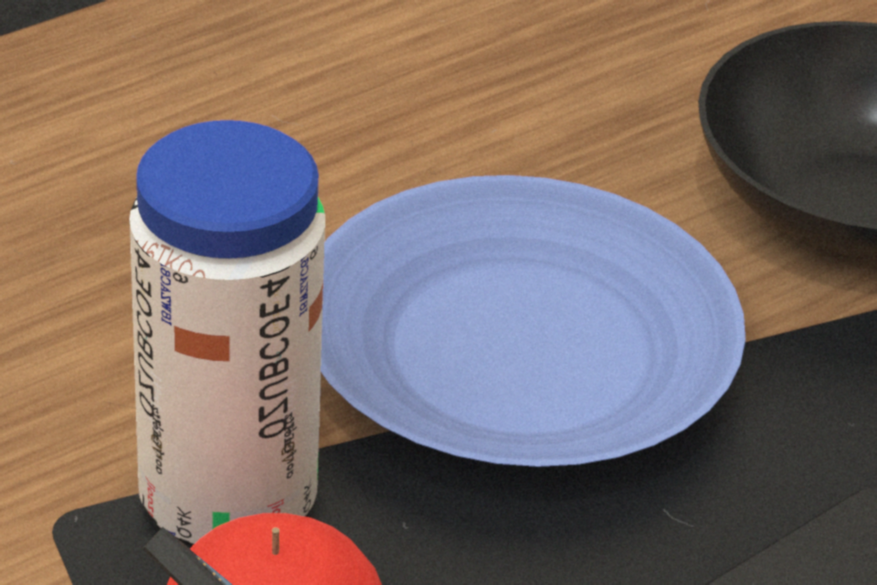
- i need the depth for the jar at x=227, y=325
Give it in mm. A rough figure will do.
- 852 mm.
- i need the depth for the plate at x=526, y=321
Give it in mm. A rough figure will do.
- 1028 mm.
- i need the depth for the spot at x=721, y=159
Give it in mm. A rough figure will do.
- 1054 mm.
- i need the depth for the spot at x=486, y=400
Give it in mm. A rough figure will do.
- 990 mm.
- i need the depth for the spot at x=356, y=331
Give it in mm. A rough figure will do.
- 1007 mm.
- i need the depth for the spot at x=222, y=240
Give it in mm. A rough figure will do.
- 832 mm.
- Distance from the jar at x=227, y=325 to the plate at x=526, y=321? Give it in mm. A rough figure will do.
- 205 mm.
